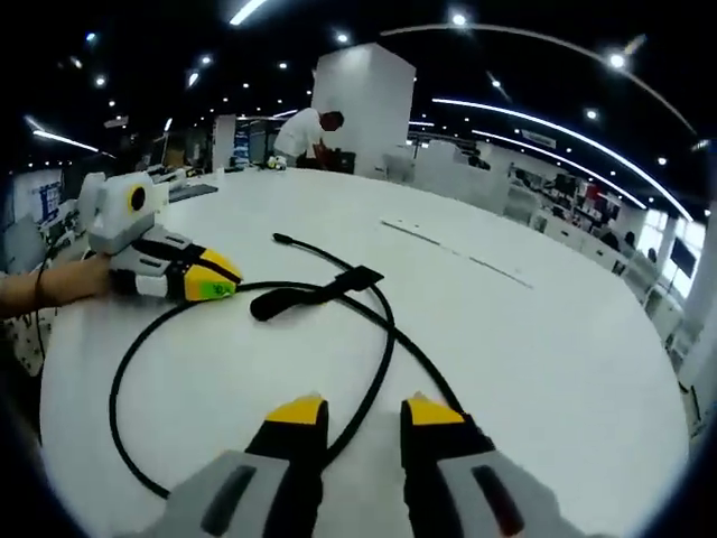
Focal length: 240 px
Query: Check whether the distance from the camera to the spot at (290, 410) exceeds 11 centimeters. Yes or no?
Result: No
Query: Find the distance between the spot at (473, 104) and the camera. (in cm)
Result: 334.3
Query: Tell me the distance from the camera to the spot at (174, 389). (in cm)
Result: 11.0
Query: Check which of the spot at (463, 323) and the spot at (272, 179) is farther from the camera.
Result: spot at (272, 179)
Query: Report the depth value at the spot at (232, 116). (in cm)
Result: 432.0
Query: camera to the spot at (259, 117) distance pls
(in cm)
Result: 459.1
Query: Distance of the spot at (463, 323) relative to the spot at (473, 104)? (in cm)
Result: 531.1
